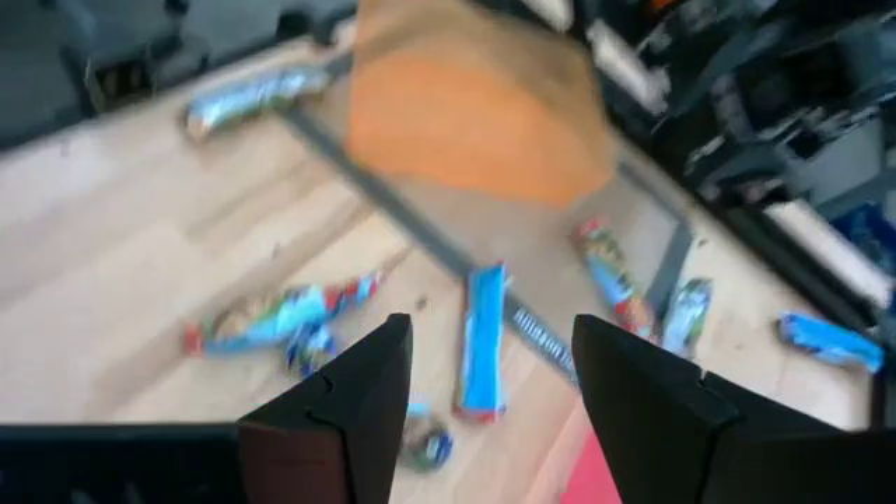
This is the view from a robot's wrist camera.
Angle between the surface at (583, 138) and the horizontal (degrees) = 87
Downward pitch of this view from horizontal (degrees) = 55
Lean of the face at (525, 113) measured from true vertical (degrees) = 87
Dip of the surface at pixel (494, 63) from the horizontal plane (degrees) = 83
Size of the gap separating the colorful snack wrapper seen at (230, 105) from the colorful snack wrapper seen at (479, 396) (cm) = 21
